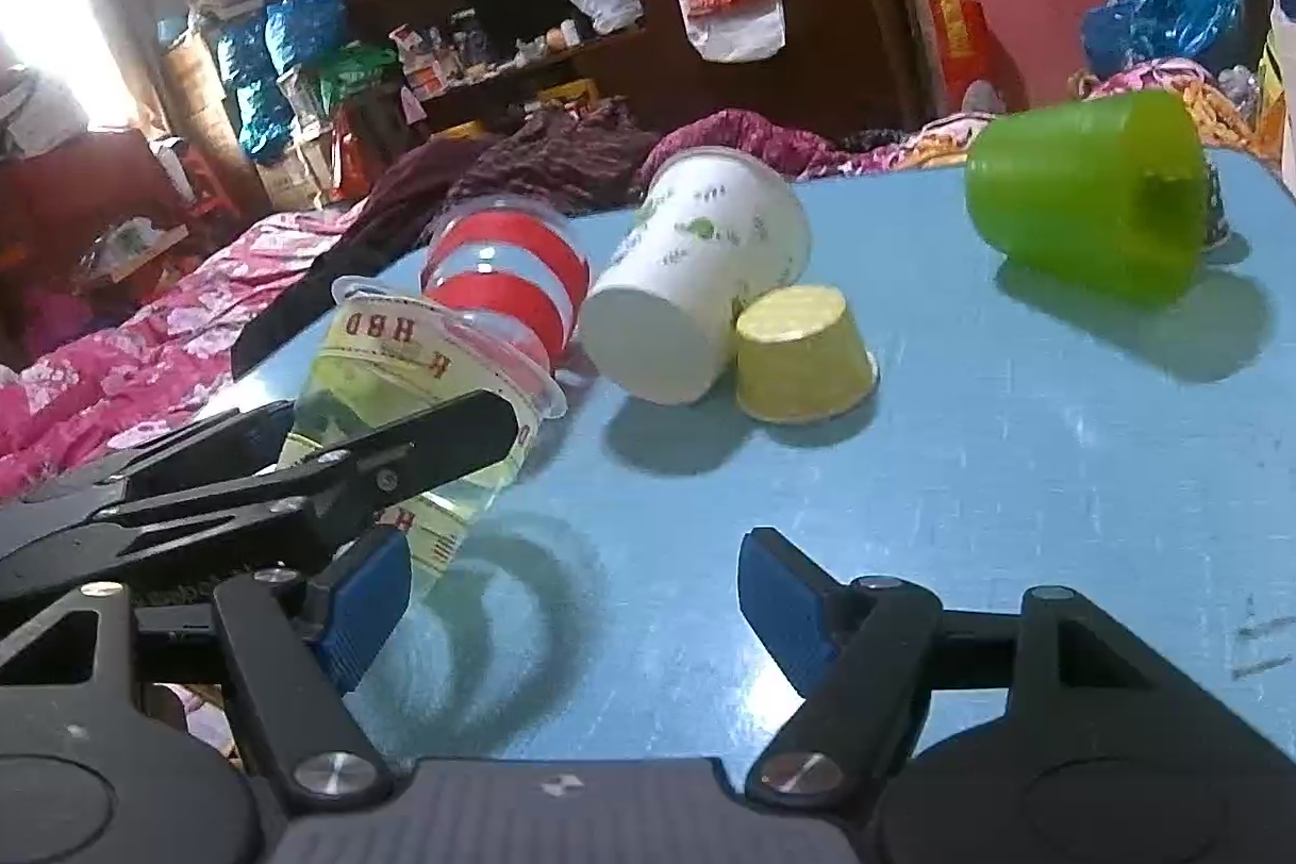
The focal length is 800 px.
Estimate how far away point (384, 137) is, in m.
3.131
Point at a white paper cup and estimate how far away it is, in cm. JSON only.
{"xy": [691, 283], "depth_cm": 25.1}
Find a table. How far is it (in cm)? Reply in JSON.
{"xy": [1063, 475], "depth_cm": 17.7}
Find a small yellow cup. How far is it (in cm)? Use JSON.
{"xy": [802, 352], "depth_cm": 23.5}
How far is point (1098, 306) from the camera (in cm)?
23.3
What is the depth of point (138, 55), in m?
3.268
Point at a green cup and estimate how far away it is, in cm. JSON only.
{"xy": [1084, 198], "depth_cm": 21.7}
